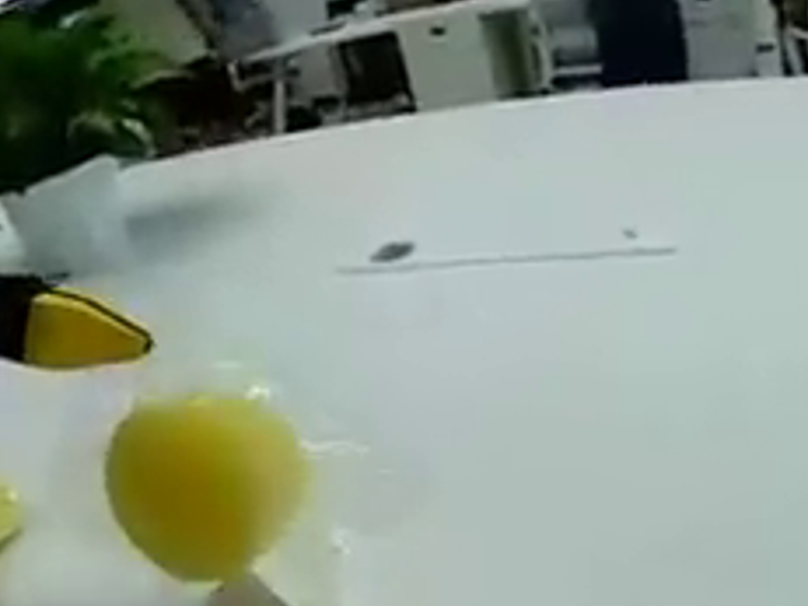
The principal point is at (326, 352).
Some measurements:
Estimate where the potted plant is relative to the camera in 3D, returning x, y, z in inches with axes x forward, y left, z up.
(30.7, 13.3, 10.5)
